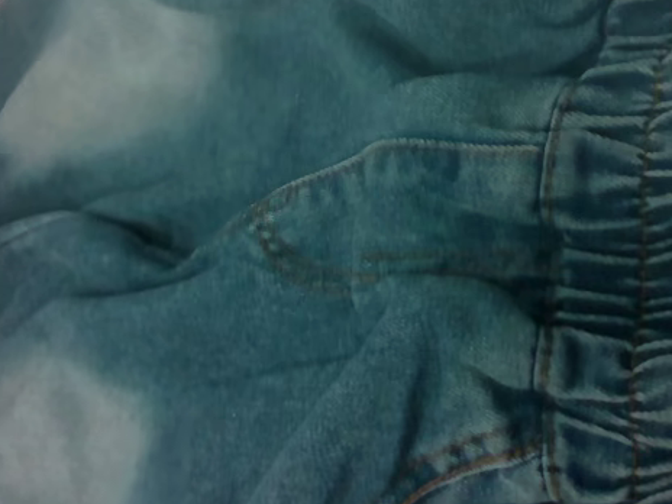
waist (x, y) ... (665, 251)
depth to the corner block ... not in view
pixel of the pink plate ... can't see any pink plate
